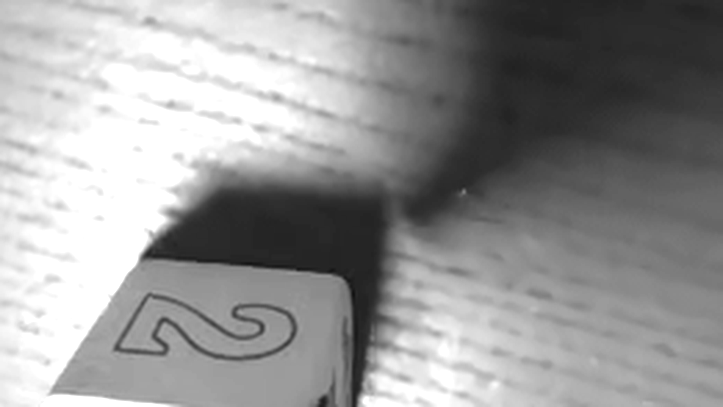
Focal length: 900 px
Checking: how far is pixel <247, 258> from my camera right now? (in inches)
The camera depth at pixel <247, 258> is 5 inches.
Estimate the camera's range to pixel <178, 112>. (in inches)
Pixel <178, 112> sits 4 inches from the camera.
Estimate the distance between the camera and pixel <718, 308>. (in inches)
The camera sees pixel <718, 308> at a depth of 4 inches.
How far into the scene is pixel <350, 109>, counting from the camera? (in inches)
The distance between the lens and pixel <350, 109> is 4 inches.
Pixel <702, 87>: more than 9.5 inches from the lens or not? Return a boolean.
false
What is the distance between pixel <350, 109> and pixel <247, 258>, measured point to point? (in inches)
As the crow flies, pixel <350, 109> to pixel <247, 258> is 1 inch.
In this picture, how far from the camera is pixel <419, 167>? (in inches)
In this image, the depth of pixel <419, 167> is roughly 4 inches.
